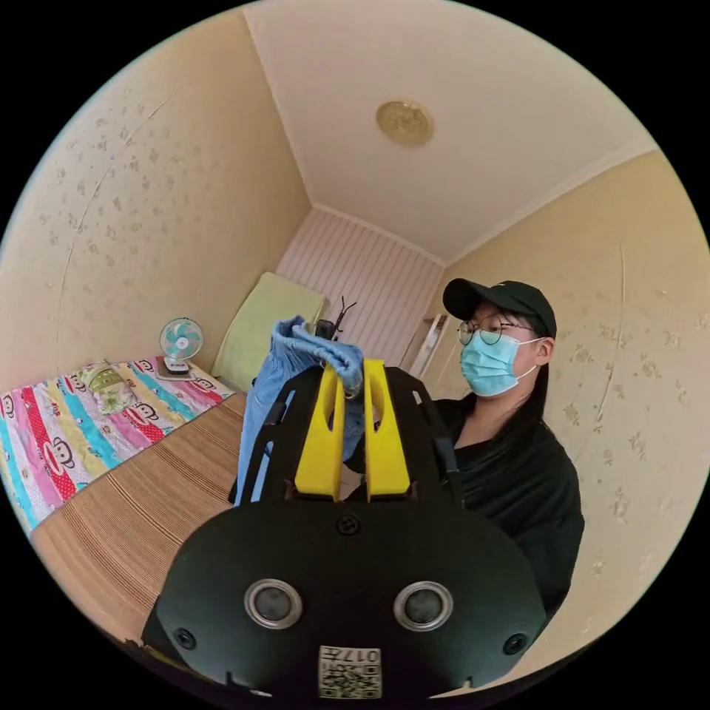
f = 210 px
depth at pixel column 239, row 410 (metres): 1.60
